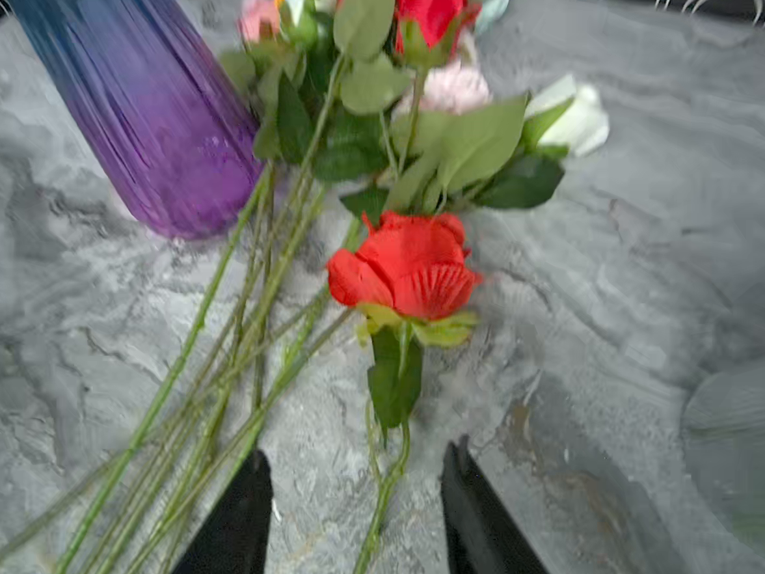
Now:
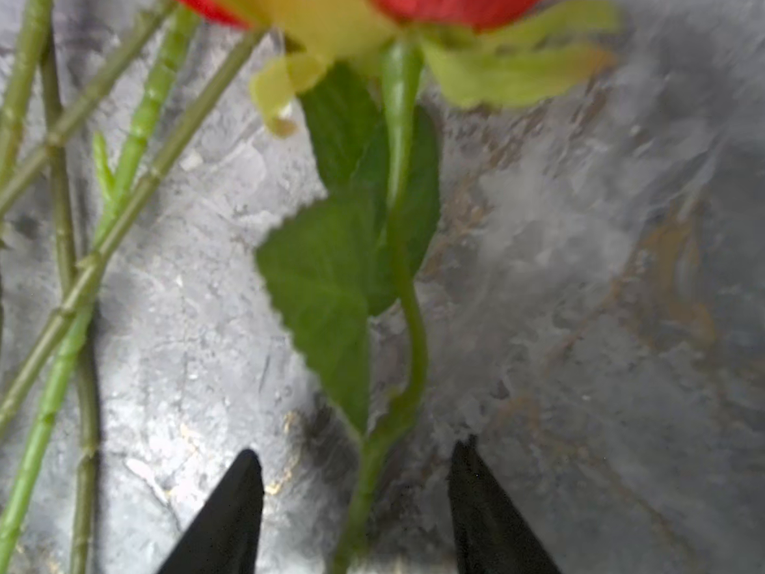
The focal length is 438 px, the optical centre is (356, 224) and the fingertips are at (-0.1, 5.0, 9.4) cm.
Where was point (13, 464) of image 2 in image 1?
[209, 495]
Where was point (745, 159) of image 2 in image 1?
[551, 380]
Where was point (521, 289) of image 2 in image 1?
[455, 428]
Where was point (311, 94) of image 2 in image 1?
[375, 334]
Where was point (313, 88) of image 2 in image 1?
[376, 332]
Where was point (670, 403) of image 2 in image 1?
[522, 492]
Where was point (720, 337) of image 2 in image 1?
[543, 461]
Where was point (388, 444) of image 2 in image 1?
[393, 490]
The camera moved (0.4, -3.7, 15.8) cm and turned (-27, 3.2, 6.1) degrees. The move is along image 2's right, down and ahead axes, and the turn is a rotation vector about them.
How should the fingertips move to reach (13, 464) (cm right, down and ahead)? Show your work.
Match in image 1: (209, 495)
Lens distortion: small
With the camera's turn undone = (209, 495) rotated by (27, -3.2, -6.1) degrees = (222, 276)
Disparity in x = 222 − 13 = 209 px
Pixels from centre = 222 − 356 = -134 px
Depth = (focal length × move right − pixels from centre × move ahead) / disparity = (438 × 0.4 − (-134) × 15.8) / 209 = (175.2 − (-2117.2)) / 209 = 2292.4 / 209 = 11.0 cm
Right of the camera ≈ -8.6 cm
Down from the camera ≈ 5.7 cm
From the fingertips = (right, down, depth) − fingertips = (-8.6, 5.7, 11.0) − (-0.1, 5.0, 9.4) = (-8.5, 0.7, 1.6) cm
Is that point where the fingertips would close? no
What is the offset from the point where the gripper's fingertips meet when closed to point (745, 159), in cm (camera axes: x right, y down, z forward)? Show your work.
Match in image 1: (551, 380)
Lens distortion: small
With the camera's turn undone = (551, 380) rotated by (27, -3.2, -6.1) degrees = (519, 148)
Disparity in x = 519 − 745 = -226 px
Pixels from centre = 519 − 356 = 163 px
Depth = (focal length × move right − pixels from centre × move ahead) / disparity = (438 × 0.4 − 163 × 15.8) / (-226) = (175.2 − 2575.4) / (-226) = -2400.2 / (-226) = 10.6 cm
Right of the camera = (x − centre x) × depth / focal length = (745 − 356) × 10.6 / 438 = 9.4 cm
Down from the camera = (y − centre y) × depth / focal length = (159 − 224) × 10.6 / 438 = -1.6 cm
From the fingertips = (right, down, depth) − fingertips = (9.4, -1.6, 10.6) − (-0.1, 5.0, 9.4) = (9.5, -6.6, 1.2) cm
Is that point where the fingertips would close? no
